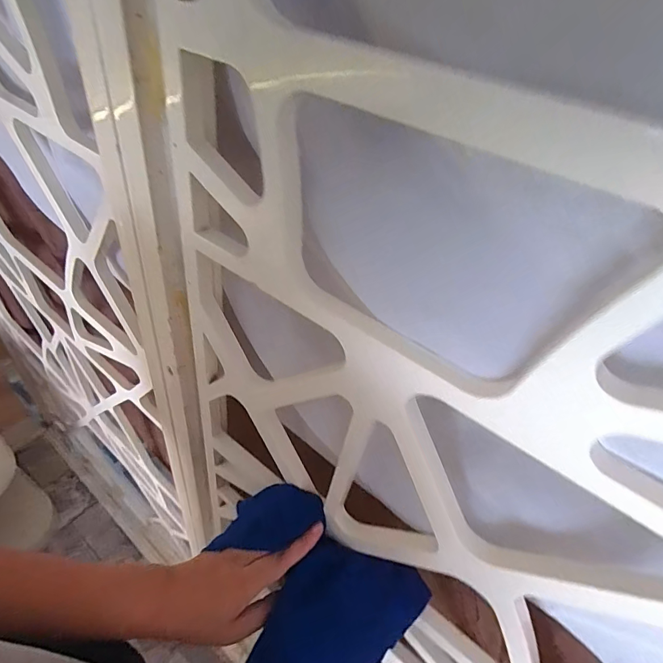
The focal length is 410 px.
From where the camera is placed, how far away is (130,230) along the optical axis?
1.448ft

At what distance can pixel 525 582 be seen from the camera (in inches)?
10.65

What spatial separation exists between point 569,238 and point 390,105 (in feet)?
0.362

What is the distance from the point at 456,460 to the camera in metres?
0.325

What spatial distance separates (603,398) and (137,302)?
518mm

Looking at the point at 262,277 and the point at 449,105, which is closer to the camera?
the point at 449,105

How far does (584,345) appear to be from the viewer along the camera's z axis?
17.3 cm

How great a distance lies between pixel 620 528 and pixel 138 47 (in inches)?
16.05

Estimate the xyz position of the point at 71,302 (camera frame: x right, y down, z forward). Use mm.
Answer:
(-376, -42, 564)

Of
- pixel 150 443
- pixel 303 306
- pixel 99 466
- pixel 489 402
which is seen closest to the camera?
pixel 489 402

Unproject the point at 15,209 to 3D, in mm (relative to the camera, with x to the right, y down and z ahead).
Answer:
(-503, -194, 614)

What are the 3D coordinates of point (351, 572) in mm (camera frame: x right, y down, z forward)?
(17, 230, 394)

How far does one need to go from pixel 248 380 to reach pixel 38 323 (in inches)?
25.05

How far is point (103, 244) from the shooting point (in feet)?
1.440

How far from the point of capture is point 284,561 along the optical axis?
383 mm

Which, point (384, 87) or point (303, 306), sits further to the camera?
point (303, 306)

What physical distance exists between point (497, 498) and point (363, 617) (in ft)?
0.618

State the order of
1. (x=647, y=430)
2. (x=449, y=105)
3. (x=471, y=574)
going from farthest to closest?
1. (x=471, y=574)
2. (x=647, y=430)
3. (x=449, y=105)

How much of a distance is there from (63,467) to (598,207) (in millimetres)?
1488

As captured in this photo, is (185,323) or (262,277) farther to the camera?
(185,323)

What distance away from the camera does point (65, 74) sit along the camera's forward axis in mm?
344

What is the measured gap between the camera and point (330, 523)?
393 mm

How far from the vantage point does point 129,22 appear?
217mm
